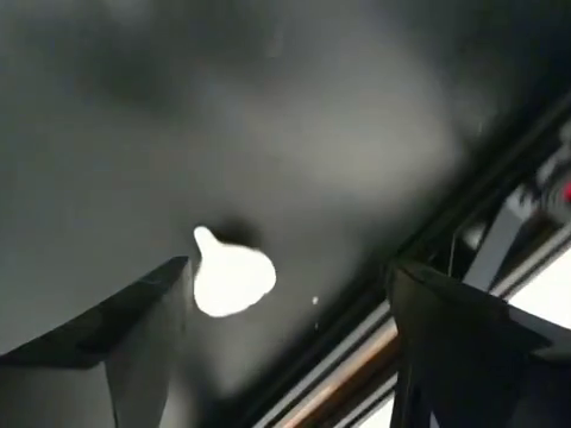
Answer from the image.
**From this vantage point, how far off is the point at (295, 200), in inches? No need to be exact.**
7in.

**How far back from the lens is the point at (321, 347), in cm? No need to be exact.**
25cm.

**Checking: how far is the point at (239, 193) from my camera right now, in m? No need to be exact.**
0.18m.

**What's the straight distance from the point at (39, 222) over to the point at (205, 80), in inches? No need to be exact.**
4in.

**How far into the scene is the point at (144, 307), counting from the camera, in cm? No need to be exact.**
7cm.

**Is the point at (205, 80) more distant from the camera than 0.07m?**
Yes.

